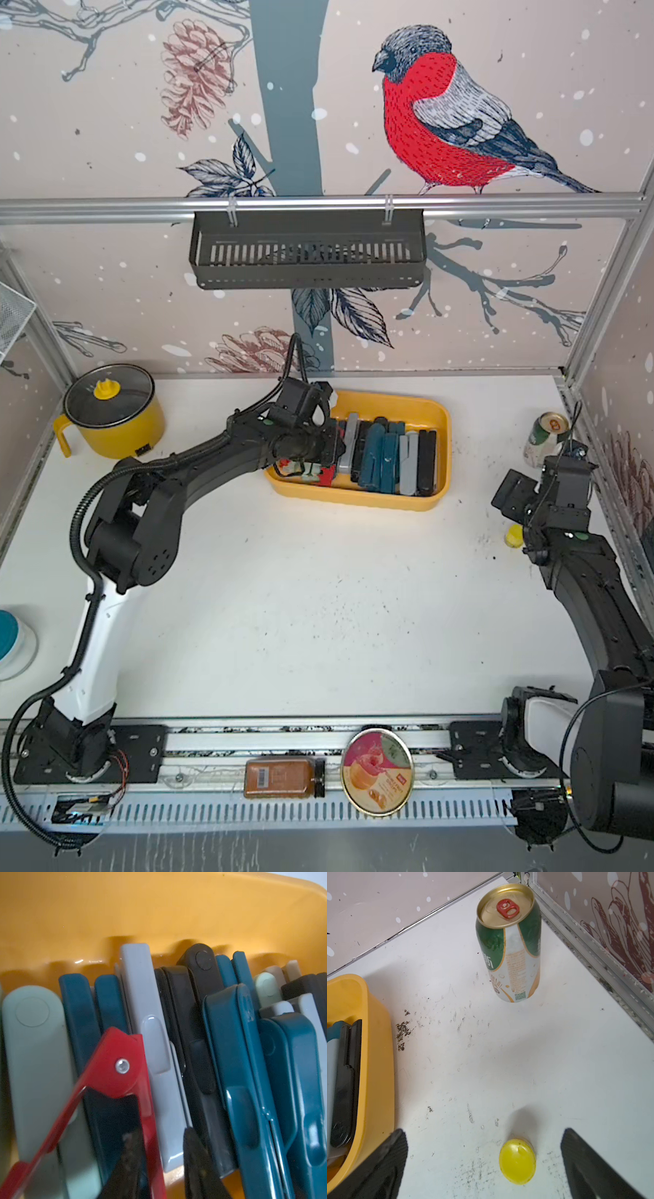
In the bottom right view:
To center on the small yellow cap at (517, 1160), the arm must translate right.
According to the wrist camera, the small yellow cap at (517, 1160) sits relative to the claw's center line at 0.08 meters down.
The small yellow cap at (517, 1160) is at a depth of 0.16 meters.
